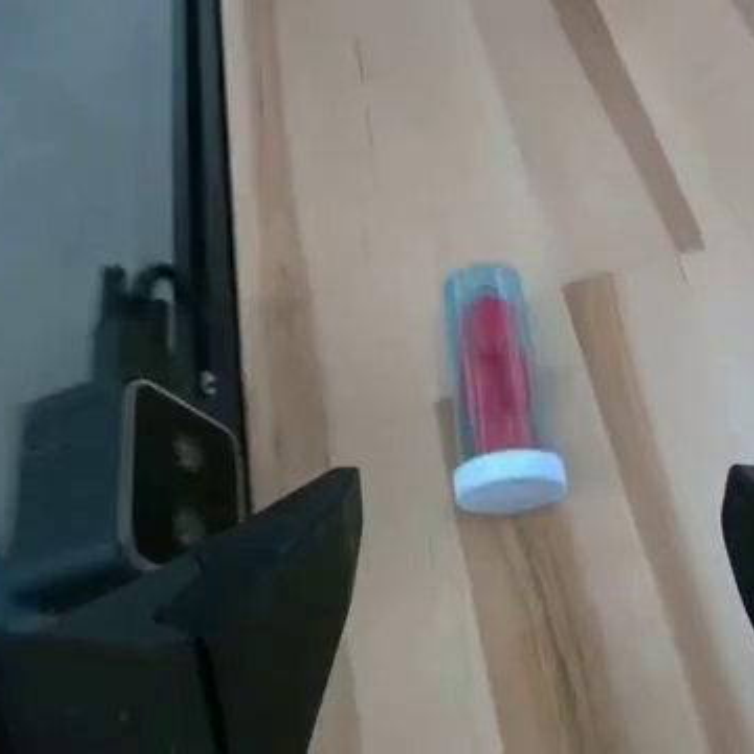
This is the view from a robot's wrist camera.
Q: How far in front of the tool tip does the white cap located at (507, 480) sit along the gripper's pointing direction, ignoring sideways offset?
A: Looking down the gripper's axis, the fingertips are behind the white cap located at (507, 480) by 1.7 in.
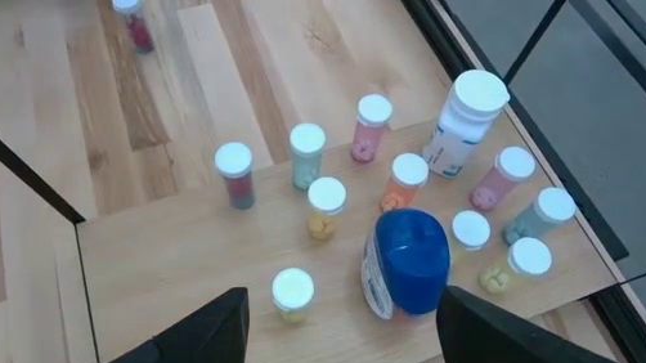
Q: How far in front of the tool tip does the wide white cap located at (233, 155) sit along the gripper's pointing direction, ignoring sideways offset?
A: Looking down the gripper's axis, the fingertips are behind the wide white cap located at (233, 155) by 8.2 in.
